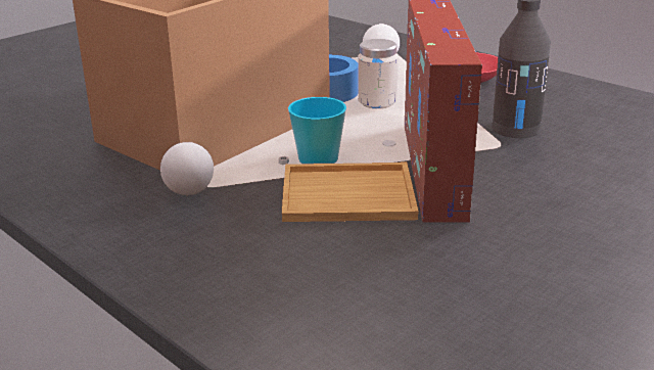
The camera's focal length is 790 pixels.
Query: Find the distance between the tray at 347,192 and the camera.
Result: ~99.5 centimetres
Query: Find the distance between the box at 440,108 and the camera.
Result: ~86.7 centimetres
Query: Find the distance between the spot at 123,142 and the camera.
Result: ~110.1 centimetres
Query: Find the distance between the jar at 377,74 and the camera.
Result: ~121.3 centimetres
